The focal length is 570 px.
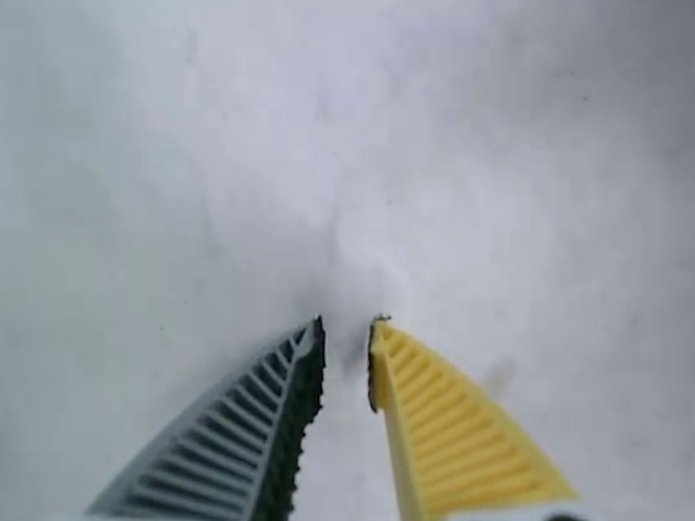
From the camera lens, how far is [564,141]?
0.408 ft

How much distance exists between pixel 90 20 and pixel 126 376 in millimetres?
87

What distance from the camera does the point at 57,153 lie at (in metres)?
0.142

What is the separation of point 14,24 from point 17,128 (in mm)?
25

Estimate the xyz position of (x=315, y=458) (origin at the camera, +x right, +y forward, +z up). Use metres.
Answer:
(-0.008, 0.142, -0.049)

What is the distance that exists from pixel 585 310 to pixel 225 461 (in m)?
0.084

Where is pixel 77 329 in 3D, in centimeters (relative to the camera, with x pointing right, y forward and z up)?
(-6.8, 14.8, -1.8)

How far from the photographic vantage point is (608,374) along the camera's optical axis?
5.10 inches

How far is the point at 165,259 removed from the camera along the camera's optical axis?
14.2 cm

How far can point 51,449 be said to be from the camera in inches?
6.08

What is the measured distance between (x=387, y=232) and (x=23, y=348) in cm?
9.9

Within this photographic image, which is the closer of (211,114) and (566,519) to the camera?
(566,519)

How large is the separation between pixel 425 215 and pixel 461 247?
11 millimetres

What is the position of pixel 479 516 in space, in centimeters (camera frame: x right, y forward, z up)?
(1.9, 8.3, -3.7)

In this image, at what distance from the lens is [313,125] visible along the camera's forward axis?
132 mm

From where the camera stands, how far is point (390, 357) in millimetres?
124

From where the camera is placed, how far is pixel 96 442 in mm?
154

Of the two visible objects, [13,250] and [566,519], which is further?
[13,250]

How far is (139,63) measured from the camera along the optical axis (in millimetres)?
136
